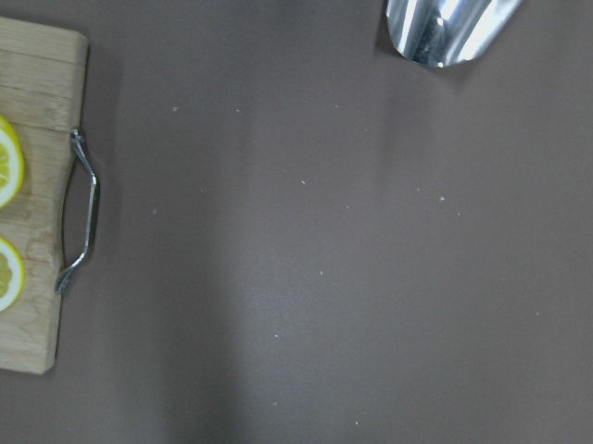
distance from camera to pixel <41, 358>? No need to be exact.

307 millimetres

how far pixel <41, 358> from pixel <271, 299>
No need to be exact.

170 millimetres

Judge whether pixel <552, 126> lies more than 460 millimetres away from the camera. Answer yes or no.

no

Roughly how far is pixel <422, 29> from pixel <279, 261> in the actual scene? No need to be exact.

185 millimetres

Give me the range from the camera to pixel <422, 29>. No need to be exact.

279 millimetres

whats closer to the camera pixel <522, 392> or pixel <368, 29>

pixel <368, 29>

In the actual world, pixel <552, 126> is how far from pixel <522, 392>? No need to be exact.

207 millimetres

